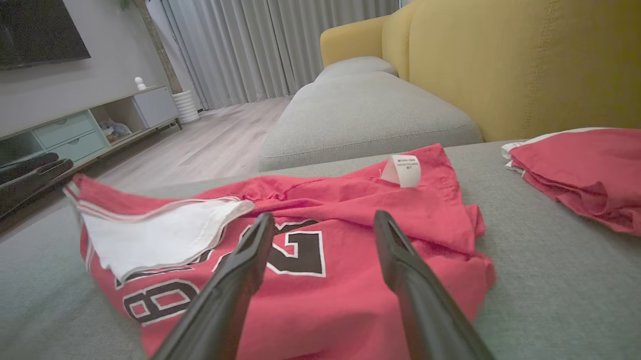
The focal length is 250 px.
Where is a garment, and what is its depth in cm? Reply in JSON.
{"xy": [323, 313], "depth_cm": 12.2}
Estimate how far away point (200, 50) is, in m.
3.28
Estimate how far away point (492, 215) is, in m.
0.22
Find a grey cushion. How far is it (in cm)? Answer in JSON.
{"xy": [359, 115], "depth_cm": 63.2}
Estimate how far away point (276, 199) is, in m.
0.28
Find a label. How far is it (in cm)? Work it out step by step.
Location: (401, 171)
Edge pixels: (382, 171), (420, 171)
Size in the image = 420 − 382 = 38 px
Physical size ≈ 3.5 cm
Distance = focal length × physical size ÷ size in the image = 250 × 3.5 ÷ 38 = 23.0 cm
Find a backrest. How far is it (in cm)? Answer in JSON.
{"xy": [531, 61], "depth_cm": 42.2}
